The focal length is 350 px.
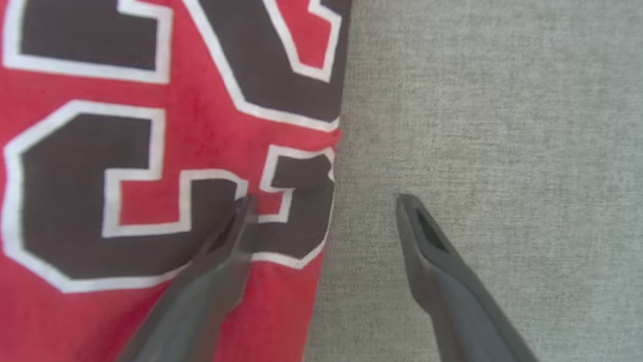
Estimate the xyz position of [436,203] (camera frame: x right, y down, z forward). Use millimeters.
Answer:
(38, 7, 112)

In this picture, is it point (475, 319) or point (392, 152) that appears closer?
point (475, 319)

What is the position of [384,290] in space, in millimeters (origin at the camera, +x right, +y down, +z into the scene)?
(21, 37, 115)

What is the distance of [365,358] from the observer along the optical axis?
0.12 metres

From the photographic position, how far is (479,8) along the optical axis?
107 mm

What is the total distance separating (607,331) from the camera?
0.373ft

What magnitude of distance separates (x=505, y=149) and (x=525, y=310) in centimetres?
5.6

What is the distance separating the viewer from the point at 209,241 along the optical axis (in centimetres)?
8.9

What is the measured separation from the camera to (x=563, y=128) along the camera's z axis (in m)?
0.11

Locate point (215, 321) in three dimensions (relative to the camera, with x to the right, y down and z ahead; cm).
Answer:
(-2.3, 3.1, 7.7)

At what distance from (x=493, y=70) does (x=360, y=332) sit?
0.10 m

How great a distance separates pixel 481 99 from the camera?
0.356 feet

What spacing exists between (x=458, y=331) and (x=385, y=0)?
0.311ft

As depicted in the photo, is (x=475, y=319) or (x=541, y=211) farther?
(x=541, y=211)

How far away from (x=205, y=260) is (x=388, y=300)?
0.207 feet

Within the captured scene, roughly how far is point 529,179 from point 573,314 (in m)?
0.05

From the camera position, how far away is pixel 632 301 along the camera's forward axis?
112 millimetres

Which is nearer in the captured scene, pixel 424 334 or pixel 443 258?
pixel 443 258

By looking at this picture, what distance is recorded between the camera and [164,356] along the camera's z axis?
0.206 ft

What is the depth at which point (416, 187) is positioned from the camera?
0.366 feet

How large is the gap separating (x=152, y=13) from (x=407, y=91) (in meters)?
0.07
